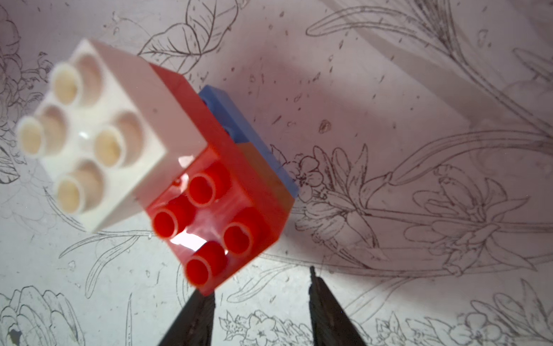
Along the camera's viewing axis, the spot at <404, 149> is 11.2 centimeters out.
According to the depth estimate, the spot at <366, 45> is 10.7 centimeters from the camera.
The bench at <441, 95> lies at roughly 10.5 centimeters from the camera.
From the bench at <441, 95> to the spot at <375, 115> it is 2.7 centimeters.
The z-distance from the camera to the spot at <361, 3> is 10.5 centimeters.
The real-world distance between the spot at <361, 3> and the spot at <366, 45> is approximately 1.7 centimeters.
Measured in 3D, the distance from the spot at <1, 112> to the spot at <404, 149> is 26.4 centimeters.
